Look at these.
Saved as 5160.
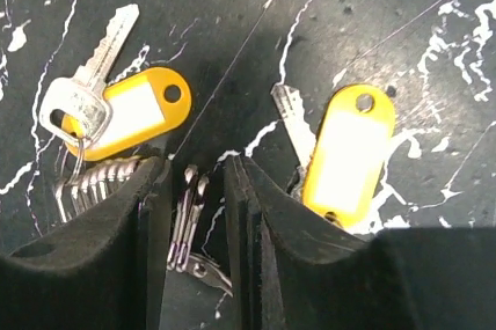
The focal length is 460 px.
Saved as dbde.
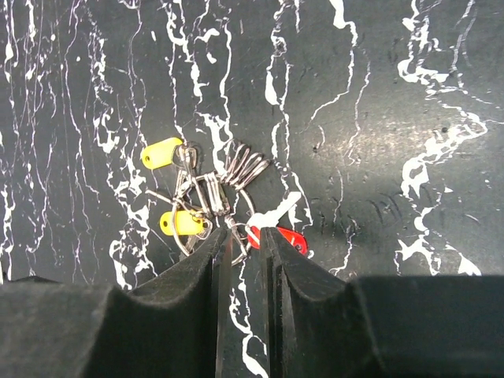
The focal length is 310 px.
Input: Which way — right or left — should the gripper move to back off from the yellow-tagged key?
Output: right
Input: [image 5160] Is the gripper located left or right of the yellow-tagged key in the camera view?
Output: left
